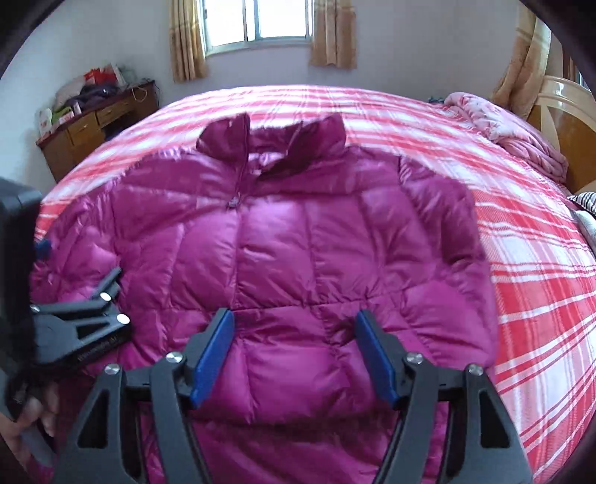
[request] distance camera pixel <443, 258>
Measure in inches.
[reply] Roughly 5.0 in
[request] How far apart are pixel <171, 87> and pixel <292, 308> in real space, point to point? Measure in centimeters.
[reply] Roughly 242.1 cm
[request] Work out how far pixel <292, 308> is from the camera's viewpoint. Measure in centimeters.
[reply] Roughly 12.2 cm
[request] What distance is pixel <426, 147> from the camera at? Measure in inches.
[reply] Roughly 13.2 in
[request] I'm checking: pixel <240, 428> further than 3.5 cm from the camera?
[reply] Yep
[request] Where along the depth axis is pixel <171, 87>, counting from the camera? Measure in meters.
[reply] Roughly 1.521 m
